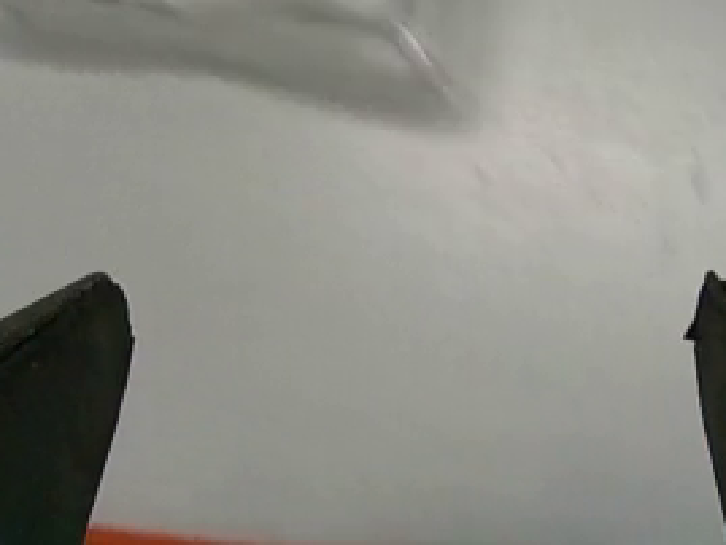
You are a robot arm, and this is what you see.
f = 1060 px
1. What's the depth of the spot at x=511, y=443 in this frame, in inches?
12.0
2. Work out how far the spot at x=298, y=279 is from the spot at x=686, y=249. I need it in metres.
0.116
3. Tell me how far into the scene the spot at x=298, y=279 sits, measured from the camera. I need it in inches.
12.8
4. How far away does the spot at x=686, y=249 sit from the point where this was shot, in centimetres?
29.7
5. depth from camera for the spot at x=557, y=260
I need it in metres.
0.306
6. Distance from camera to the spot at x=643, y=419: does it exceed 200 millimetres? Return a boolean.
True
